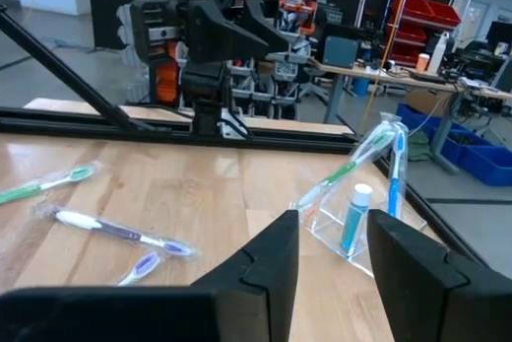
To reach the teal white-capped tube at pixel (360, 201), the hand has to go right.
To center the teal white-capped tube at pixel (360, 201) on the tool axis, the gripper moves 6.3 centimetres to the right and 12.4 centimetres down.
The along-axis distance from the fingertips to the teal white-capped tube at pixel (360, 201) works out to 26.0 centimetres.
